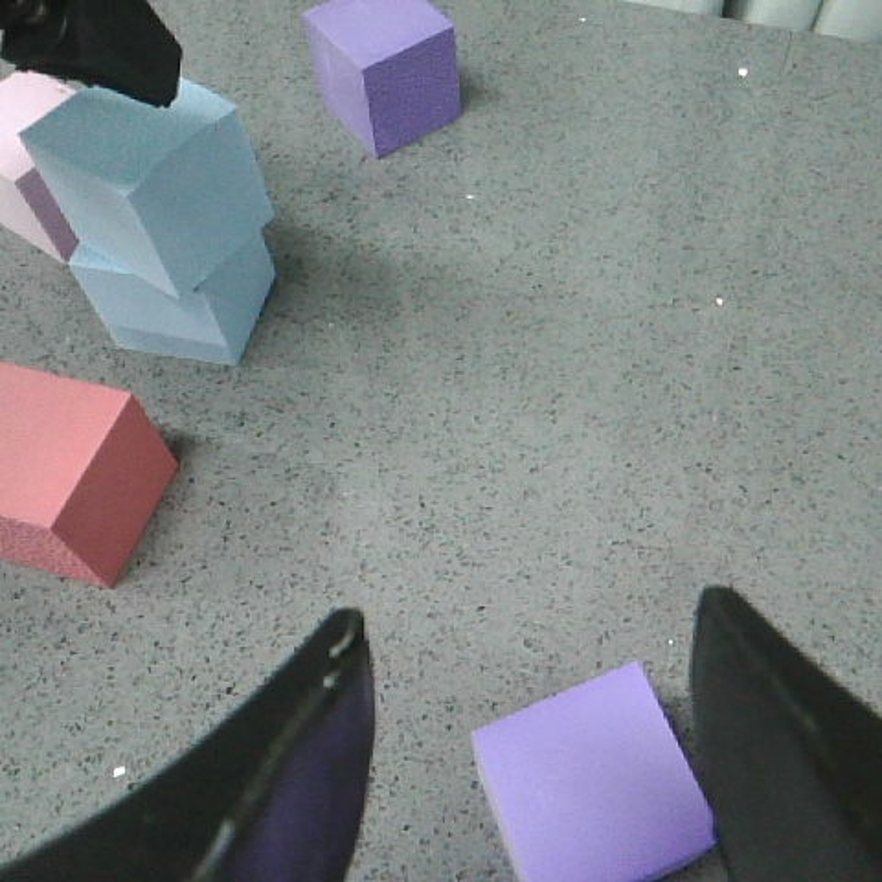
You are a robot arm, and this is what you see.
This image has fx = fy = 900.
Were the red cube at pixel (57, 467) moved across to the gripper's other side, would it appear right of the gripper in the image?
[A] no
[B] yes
B
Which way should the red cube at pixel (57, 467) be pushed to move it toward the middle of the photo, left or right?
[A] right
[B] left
A
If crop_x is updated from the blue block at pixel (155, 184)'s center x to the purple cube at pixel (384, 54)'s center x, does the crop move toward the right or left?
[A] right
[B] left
A
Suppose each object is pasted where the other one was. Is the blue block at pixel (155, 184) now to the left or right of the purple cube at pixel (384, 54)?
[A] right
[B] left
A
